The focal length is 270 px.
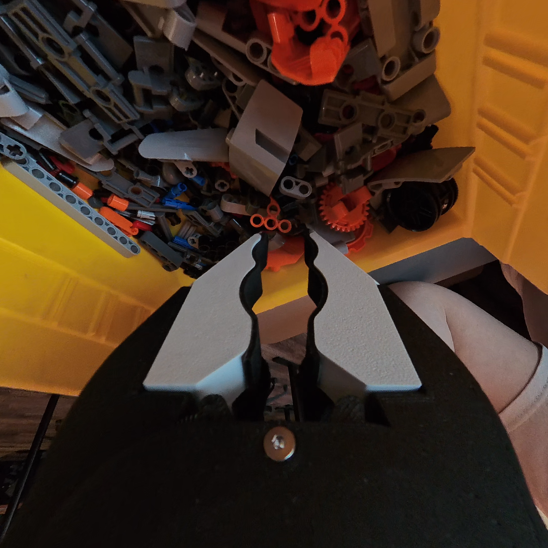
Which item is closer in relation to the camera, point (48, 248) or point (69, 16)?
point (69, 16)

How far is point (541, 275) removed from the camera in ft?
0.351

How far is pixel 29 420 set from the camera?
3108mm

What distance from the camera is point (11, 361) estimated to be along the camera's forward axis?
11.5 cm

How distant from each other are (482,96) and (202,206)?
139 mm

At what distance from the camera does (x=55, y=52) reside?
83 mm

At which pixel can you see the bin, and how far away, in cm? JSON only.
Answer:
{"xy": [519, 113], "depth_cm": 7.5}

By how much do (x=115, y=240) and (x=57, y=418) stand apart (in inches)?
148.67

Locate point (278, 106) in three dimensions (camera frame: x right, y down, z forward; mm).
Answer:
(2, -63, 95)

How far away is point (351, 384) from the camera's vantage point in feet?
0.216

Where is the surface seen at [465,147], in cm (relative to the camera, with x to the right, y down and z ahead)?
(8.1, -5.4, 10.4)

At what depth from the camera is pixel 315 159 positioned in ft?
0.381

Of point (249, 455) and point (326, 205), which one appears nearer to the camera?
point (249, 455)

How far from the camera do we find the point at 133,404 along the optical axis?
0.064 meters

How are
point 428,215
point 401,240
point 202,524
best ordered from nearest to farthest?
1. point 202,524
2. point 428,215
3. point 401,240

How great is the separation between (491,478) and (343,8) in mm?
125

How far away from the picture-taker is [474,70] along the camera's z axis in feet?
0.268

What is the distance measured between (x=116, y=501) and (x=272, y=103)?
114 mm
